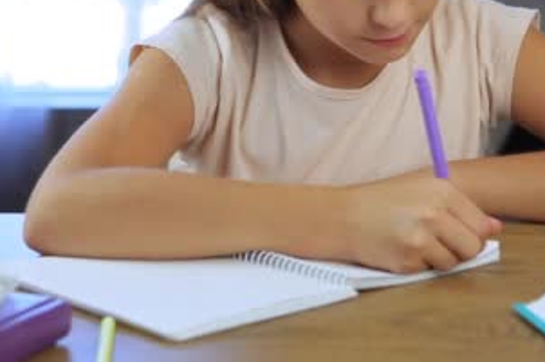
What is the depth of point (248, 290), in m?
0.897
